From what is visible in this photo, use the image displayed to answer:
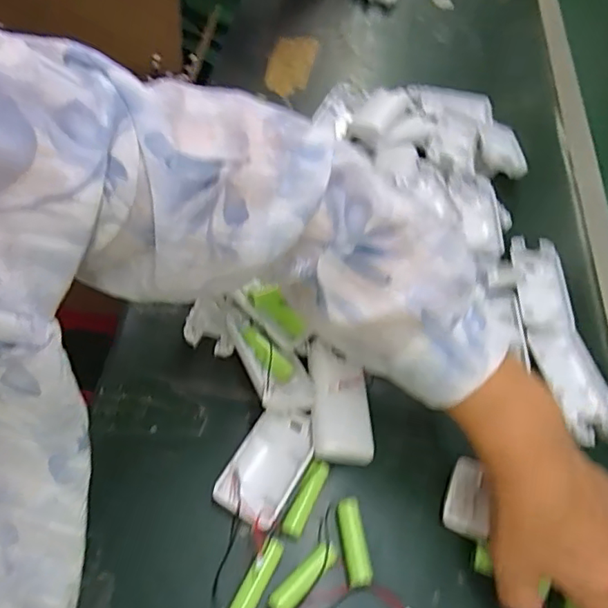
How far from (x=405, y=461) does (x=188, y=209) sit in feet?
0.839

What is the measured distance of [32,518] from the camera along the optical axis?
0.266 meters

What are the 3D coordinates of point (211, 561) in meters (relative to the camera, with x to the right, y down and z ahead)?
(-0.061, 0.169, 0.364)

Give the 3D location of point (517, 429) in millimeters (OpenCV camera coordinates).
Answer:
(118, 70, 308)

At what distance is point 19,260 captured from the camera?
217mm

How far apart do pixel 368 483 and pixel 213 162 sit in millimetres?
253

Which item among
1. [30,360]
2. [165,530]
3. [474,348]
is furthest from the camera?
[165,530]

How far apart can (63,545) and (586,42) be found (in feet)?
3.457

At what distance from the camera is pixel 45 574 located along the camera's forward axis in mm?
267

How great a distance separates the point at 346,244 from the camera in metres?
0.291

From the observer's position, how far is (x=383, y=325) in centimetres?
30.3

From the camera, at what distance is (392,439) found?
0.414m

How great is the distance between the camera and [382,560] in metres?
0.370

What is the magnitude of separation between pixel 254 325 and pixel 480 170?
0.293 m

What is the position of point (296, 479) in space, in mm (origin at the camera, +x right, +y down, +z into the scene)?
(-5, 120, 379)

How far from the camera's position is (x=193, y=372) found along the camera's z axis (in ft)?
1.401

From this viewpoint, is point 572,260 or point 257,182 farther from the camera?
point 572,260

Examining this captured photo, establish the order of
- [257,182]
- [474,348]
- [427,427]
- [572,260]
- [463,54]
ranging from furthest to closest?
[463,54] > [572,260] > [427,427] > [474,348] > [257,182]

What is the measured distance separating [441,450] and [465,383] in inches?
5.14

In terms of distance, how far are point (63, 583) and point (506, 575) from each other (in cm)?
24.1

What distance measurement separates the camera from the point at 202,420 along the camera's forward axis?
406mm

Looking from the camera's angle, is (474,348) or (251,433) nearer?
(474,348)

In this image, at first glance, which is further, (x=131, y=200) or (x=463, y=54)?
(x=463, y=54)
